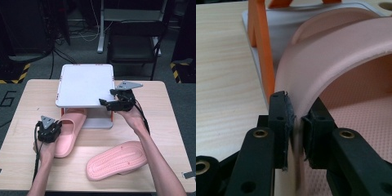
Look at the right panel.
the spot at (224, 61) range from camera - 222mm
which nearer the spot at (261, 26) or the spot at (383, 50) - The spot at (383, 50)
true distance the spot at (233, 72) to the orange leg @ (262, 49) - 77mm
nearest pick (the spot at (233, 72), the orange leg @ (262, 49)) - The orange leg @ (262, 49)
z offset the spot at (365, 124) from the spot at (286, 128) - 89mm
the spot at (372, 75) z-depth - 182mm
